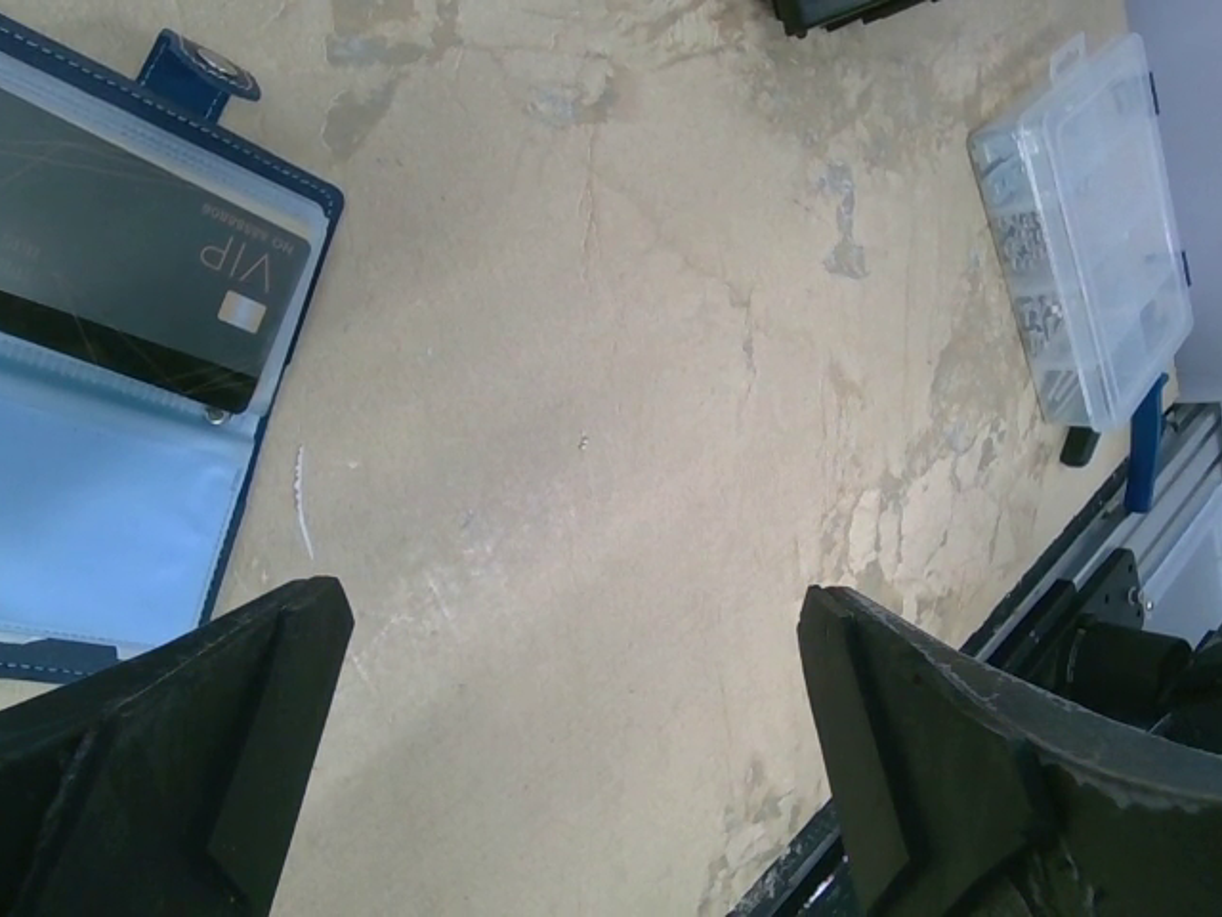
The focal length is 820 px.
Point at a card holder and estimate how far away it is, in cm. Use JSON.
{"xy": [46, 323], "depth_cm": 20.2}
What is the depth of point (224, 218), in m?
0.22
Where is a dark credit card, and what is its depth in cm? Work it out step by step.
Position in the image: (52, 237)
Endpoints: (53, 348), (135, 155)
Size in the image = √((135 - 53)² + (348 - 155)²) = 210 px
True size ≈ 5.3 cm
Depth = focal length · true size / size in the image = 820 · 5.3 / 210 = 20.7 cm
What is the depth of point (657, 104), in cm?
32.9
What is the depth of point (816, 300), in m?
0.39
